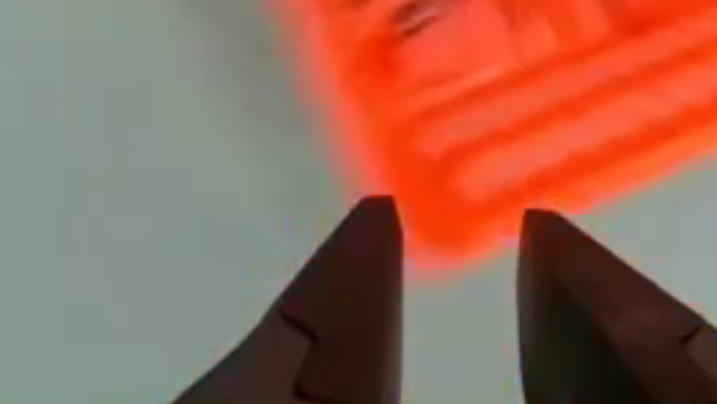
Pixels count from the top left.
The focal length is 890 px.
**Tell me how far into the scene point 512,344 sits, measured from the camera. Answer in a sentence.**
That's 8.0 in.

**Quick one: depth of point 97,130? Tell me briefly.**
Looks like 7.1 in.

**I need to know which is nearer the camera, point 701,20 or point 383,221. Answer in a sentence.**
Pretty sure it's point 383,221.

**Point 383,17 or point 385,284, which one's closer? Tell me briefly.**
Point 385,284, it seems.

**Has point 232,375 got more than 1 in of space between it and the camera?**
Yes.

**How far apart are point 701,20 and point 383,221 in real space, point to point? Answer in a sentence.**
The distance is about 4.4 in.

